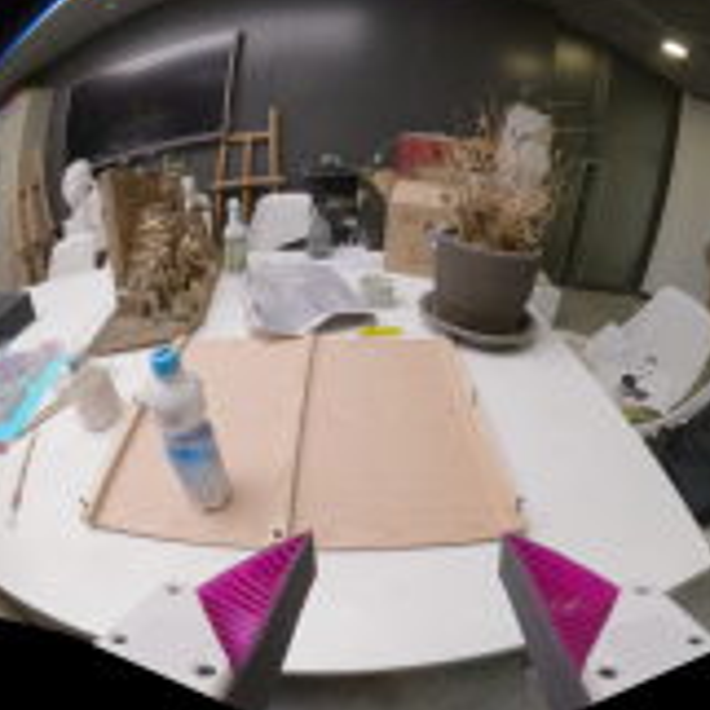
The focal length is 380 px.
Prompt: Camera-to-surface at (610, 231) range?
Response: 2.98 meters

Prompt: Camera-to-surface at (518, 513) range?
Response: 0.41 meters

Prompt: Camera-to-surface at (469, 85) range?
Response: 2.20 meters

